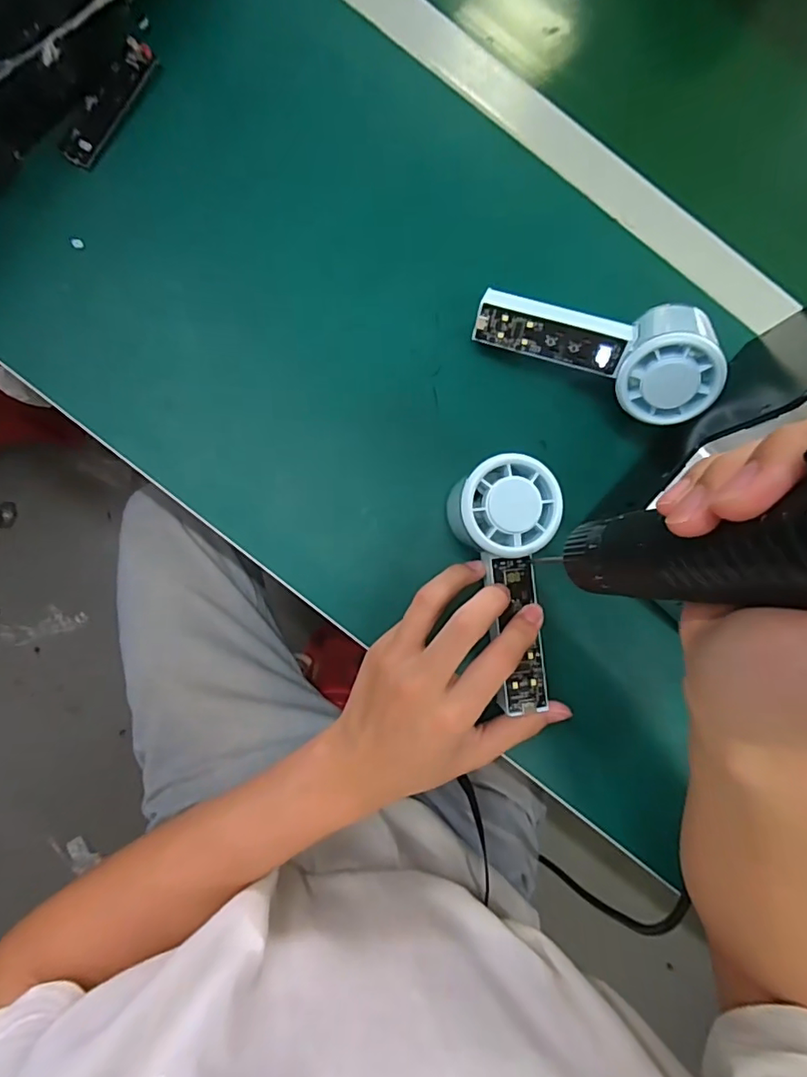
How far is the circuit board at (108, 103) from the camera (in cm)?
35.1
